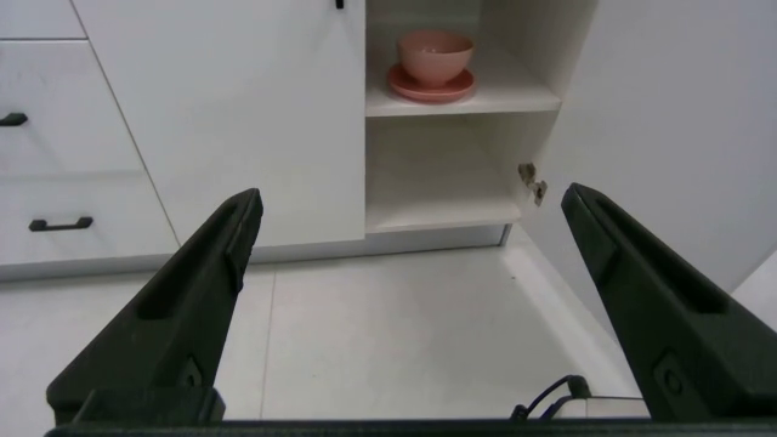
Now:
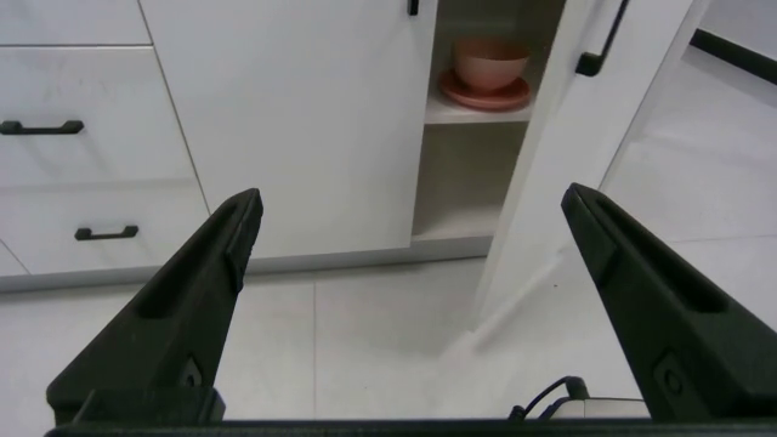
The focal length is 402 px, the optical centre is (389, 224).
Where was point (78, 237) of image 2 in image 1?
[32, 228]
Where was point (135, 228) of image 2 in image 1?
[89, 220]
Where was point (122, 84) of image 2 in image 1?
[61, 77]
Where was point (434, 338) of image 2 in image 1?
[385, 329]
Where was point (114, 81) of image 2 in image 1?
[53, 75]
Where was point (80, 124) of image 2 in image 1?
[23, 116]
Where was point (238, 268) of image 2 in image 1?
on the gripper
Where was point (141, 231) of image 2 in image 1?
[95, 222]
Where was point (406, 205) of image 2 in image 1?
[356, 198]
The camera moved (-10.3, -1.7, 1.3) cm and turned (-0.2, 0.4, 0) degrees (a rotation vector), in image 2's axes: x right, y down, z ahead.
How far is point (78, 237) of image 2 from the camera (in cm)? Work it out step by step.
In image 1: (32, 228)
Lens distortion: small
Corrected for the turn = (32, 228) rotated by (0.2, -0.4, 0) degrees = (27, 227)
Shift in x = 27 - 78 = -51 px
Pixels from centre = 27 - 389 = -362 px
Depth = (focal length * move right - pixels from centre * move ahead) / shift = (402 * (-10.3) - (-362) * 1.3) / (-51) = (-4140.6 - (-470.6)) / (-51) = -3670 / (-51) = 72.0 cm
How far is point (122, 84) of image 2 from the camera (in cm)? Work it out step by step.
In image 1: (61, 77)
Lens distortion: small
Corrected for the turn = (61, 77) rotated by (0.2, -0.4, 0) degrees = (56, 75)
Shift in x = 56 - 122 = -66 px
Pixels from centre = 56 - 389 = -333 px
Depth = (focal length * move right - pixels from centre * move ahead) / shift = (402 * (-10.3) - (-333) * 1.3) / (-66) = (-4140.6 - (-432.9)) / (-66) = -3707.7 / (-66) = 56.2 cm
